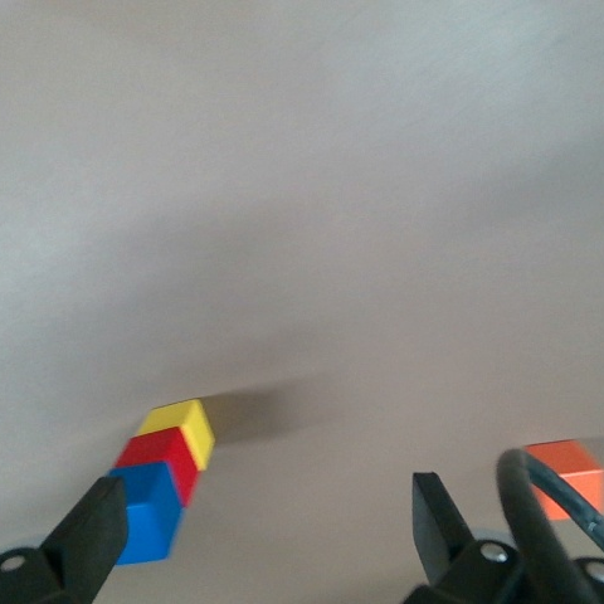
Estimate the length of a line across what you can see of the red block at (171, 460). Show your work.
Real size ≈ 6.4 cm
Edges: (132, 438), (196, 475)
Size in pixels = sqrt((196 - 132)^2 + (475 - 438)^2) = 74 px
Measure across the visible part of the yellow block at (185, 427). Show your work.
Real size ≈ 6.6 cm
Edges: (153, 409), (213, 443)
Size in pixels = sqrt((213 - 153)^2 + (443 - 409)^2) = 69 px
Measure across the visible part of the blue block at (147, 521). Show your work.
Real size ≈ 6.7 cm
Edges: (143, 464), (151, 560)
Size in pixels = sqrt((151 - 143)^2 + (560 - 464)^2) = 96 px
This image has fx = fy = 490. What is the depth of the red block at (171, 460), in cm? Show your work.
Depth = focal length * real size / size in pixels = 490 * 6.4 / 74 = 42.4 cm
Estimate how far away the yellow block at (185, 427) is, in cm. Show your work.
Depth = focal length * real size / size in pixels = 490 * 6.6 / 69 = 46.9 cm
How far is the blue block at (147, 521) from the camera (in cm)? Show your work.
Depth = focal length * real size / size in pixels = 490 * 6.7 / 96 = 34.2 cm
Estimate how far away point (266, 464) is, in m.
0.490
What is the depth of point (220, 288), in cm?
43.2
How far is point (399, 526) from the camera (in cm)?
51.1
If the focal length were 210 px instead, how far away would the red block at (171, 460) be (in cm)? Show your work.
Depth = focal length * real size / size in pixels = 210 * 6.4 / 74 = 18.2 cm
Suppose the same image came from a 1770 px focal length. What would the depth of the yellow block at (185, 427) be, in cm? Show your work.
Depth = focal length * real size / size in pixels = 1770 * 6.6 / 69 = 169.3 cm
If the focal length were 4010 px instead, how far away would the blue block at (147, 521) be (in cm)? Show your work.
Depth = focal length * real size / size in pixels = 4010 * 6.7 / 96 = 279.9 cm
